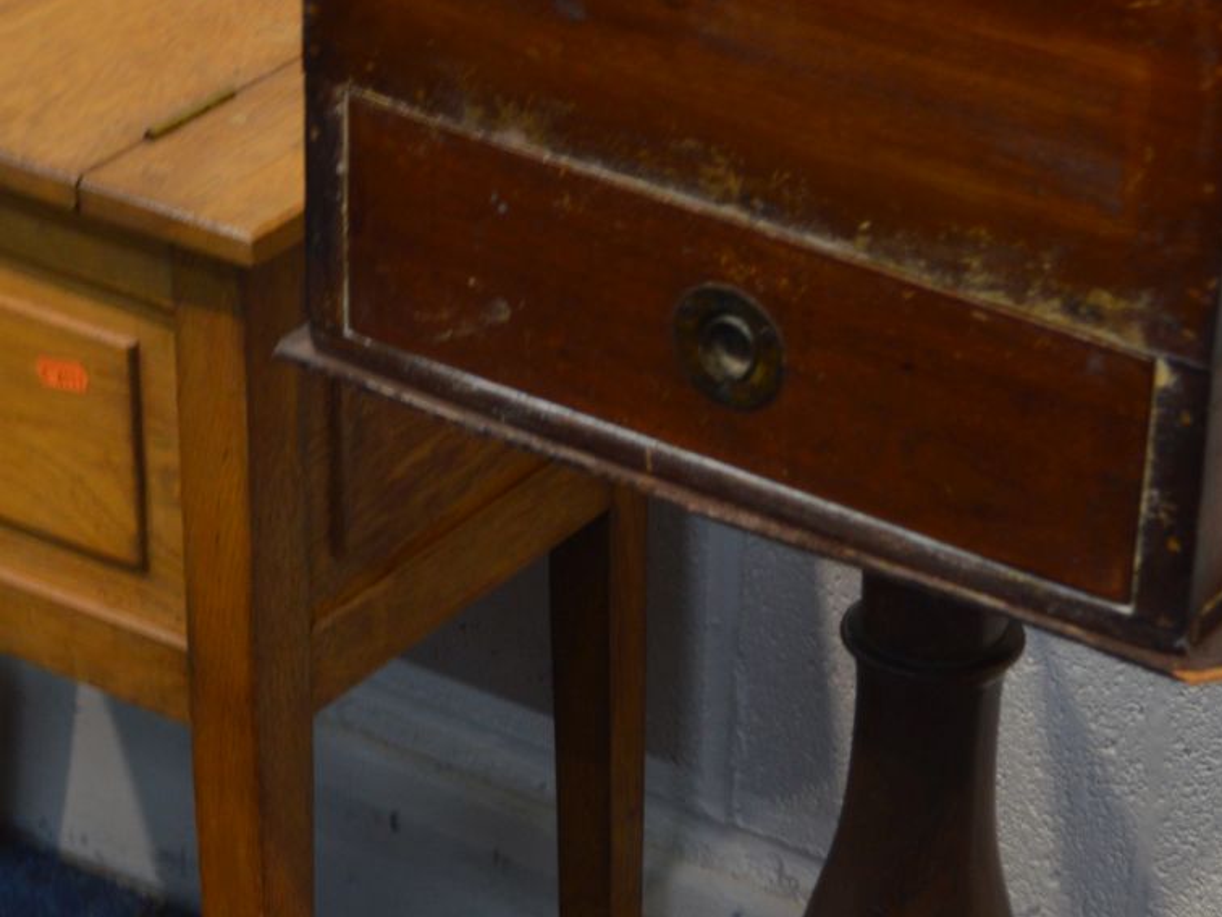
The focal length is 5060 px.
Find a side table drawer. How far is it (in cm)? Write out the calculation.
Position in the image: (779, 359)
Edges: (348, 201), (1141, 494)
Size in pixels = √((1141 − 348)² + (494 − 201)²) = 845 px
Real size ≈ 25.4 cm
Distance from the camera = focal length × real size ÷ size in pixels = 5060 × 25.4 ÷ 845 = 152.1 cm
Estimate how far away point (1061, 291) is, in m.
1.461
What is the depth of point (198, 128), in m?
1.787
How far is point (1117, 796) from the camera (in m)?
2.082
